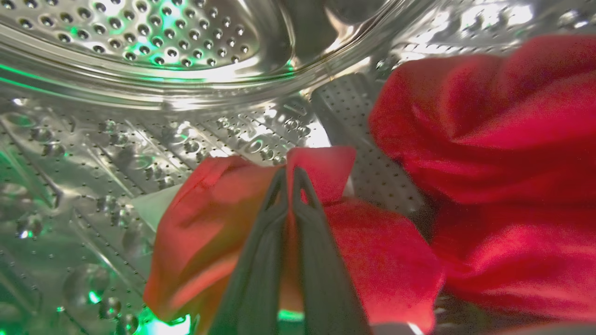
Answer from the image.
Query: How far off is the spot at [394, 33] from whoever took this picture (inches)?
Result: Roughly 10.4 inches
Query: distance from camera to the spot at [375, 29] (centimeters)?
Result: Roughly 26.6 centimeters
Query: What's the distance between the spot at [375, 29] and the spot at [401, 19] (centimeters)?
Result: Roughly 2.8 centimeters
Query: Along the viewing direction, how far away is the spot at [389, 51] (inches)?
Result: Roughly 10.6 inches
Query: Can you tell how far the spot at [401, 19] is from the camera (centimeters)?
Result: Roughly 25.4 centimeters
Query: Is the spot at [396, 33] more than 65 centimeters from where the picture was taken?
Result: No
